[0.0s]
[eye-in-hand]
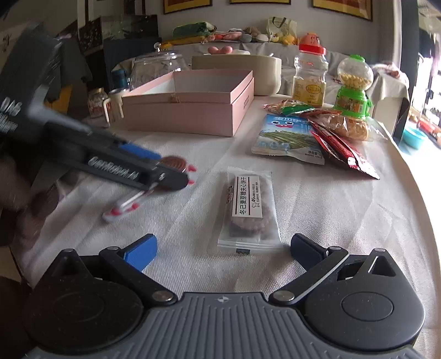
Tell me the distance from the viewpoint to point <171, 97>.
0.282 m.
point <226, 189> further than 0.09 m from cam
Yes.
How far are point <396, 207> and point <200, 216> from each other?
0.217 m.
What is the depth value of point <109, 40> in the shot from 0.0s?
1.491 m.
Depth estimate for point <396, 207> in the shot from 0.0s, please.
0.171 m.
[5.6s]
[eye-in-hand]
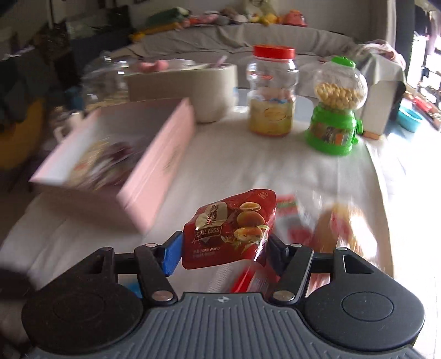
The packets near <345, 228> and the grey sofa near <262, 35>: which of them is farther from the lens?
The grey sofa.
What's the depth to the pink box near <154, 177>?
0.225 m.
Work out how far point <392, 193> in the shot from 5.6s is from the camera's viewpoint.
0.908 m.
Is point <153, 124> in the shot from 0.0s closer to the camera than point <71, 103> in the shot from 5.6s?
Yes.
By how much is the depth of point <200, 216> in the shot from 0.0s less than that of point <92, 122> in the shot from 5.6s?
0.147 m.
